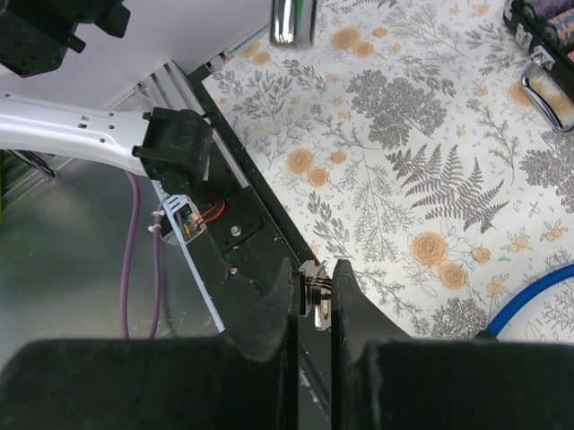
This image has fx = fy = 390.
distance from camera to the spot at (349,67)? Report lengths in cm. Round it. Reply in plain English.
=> 58 centimeters.
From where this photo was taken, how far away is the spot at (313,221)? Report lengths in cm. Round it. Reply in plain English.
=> 50 centimeters from the camera.
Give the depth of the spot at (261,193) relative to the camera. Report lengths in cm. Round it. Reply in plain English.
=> About 56 centimeters from the camera.
